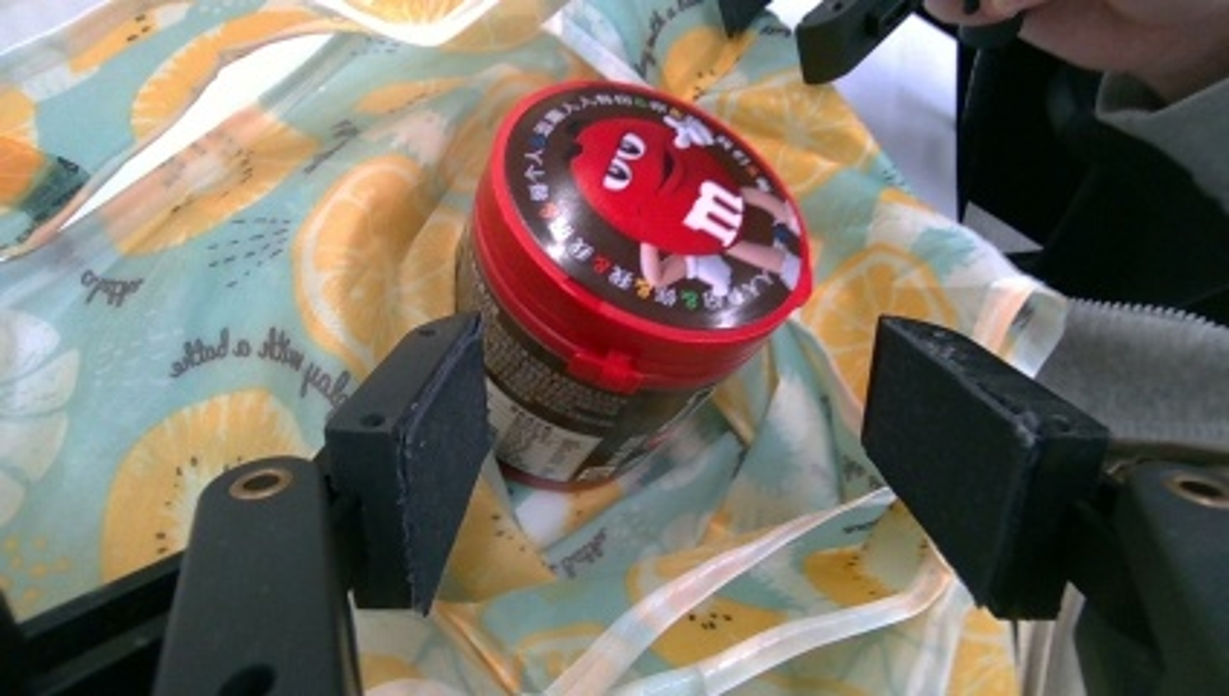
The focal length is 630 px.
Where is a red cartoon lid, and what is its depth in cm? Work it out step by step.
Pixel: (642, 236)
Edge pixels: (506, 122), (757, 341)
Size in pixels = √((757 − 506)² + (341 − 122)²) = 333 px
True size ≈ 6.0 cm
Distance from the camera = focal length × true size / size in pixels = 630 × 6.0 / 333 = 11.4 cm
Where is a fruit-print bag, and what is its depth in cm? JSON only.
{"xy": [207, 305], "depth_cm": 11.5}
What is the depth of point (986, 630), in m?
0.141
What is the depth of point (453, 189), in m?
0.139
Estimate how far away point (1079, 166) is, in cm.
36.0
